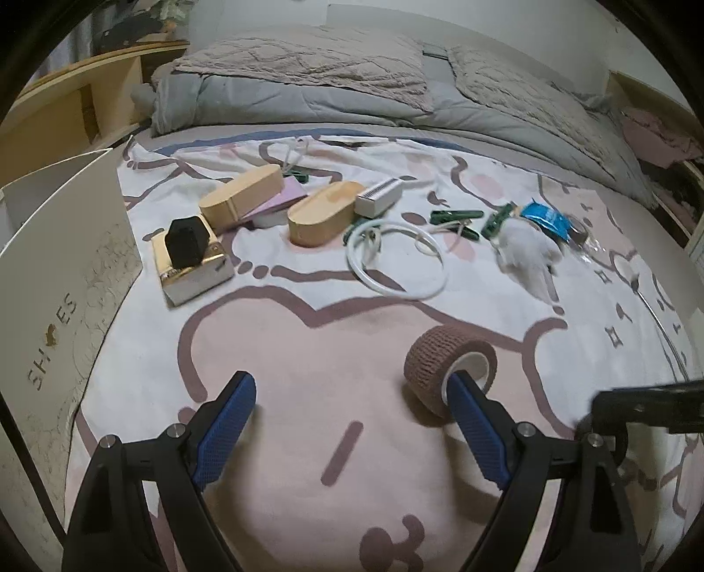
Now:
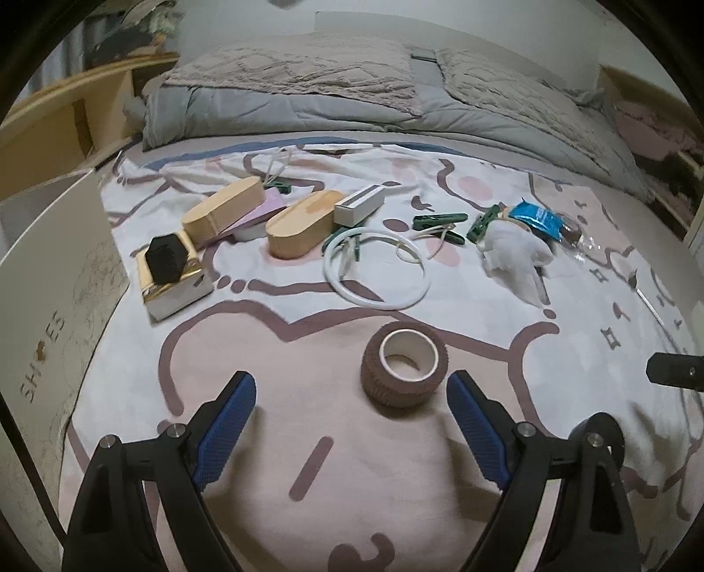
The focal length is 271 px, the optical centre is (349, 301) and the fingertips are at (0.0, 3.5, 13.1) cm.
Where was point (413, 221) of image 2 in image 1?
[431, 215]
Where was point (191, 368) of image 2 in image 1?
[212, 354]
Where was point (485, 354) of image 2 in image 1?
[500, 344]
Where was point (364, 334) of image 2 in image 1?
[389, 322]
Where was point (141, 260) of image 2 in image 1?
[159, 243]
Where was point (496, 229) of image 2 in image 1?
[509, 227]
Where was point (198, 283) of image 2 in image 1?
[220, 268]
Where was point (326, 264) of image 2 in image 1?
[349, 253]
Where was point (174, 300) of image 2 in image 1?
[194, 284]
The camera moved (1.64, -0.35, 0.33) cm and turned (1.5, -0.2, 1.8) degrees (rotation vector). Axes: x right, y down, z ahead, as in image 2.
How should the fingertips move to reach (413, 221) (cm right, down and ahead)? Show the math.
Same point in image 1: (431, 215)
Lens distortion: too large to triangulate
Estimated depth ≈ 23.7 cm
Right of the camera ≈ 5.9 cm
Down from the camera ≈ -7.4 cm
Offset = (right, down, depth) - fingertips = (5.9, -7.4, 23.7) - (0.0, 3.5, 13.1) = (5.9, -10.9, 10.6) cm
Would closing now pinch that exact spot? no
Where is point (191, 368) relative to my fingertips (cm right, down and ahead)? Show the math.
Same point in image 1: (212, 354)
Lens distortion: too large to triangulate
Estimated depth ≈ 13.9 cm
Right of the camera ≈ -9.5 cm
Down from the camera ≈ 4.0 cm
Offset = (right, down, depth) - fingertips = (-9.5, 4.0, 13.9) - (0.0, 3.5, 13.1) = (-9.5, 0.5, 0.8) cm
Would closing now pinch that exact spot? no
